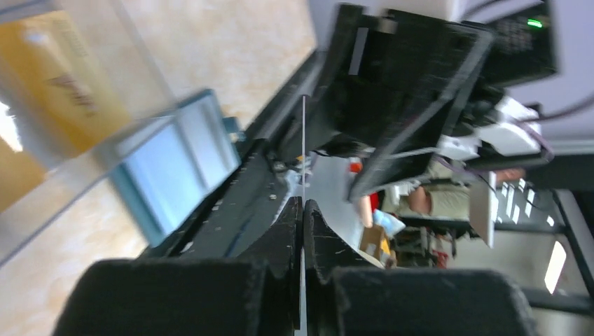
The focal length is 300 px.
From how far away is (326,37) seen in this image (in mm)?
726

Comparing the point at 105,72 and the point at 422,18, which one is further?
the point at 105,72

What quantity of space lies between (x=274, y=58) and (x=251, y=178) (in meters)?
0.21

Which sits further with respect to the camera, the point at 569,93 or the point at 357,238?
the point at 357,238

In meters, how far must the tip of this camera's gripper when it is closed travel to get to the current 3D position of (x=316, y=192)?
0.51

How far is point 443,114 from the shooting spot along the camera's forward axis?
201 mm

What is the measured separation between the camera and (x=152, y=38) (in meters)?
0.29

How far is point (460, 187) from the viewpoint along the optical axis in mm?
1487

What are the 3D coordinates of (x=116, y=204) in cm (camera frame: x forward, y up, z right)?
(25.4, -3.1, -15.7)

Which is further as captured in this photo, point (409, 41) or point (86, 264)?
point (86, 264)

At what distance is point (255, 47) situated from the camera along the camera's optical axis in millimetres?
450

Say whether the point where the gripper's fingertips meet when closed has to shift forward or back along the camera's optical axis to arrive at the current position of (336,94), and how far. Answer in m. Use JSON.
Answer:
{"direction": "forward", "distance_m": 0.076}

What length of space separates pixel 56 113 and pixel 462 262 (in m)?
5.23

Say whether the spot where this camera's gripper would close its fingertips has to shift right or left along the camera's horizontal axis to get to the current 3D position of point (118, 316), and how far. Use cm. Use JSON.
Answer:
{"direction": "left", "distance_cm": 1.8}

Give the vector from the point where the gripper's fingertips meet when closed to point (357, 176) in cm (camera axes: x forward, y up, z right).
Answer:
(3.1, 1.5, 3.3)

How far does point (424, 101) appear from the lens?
183 mm

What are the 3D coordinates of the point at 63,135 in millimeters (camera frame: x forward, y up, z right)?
(206, 23, -165)

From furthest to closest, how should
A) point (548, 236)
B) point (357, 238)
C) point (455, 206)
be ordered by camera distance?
point (548, 236), point (455, 206), point (357, 238)

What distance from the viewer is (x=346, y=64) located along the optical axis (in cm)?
21.8

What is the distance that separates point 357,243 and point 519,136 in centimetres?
65.8

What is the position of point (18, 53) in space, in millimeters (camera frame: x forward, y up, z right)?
(189, 72, -178)

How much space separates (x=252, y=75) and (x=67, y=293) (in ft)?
1.10

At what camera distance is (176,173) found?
0.30 meters

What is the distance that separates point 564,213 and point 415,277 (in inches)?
232.03

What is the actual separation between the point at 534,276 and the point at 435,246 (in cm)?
143.7

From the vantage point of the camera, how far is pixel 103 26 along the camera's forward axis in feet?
0.80

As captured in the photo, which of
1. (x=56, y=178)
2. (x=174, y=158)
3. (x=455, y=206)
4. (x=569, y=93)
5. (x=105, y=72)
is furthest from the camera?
(x=455, y=206)
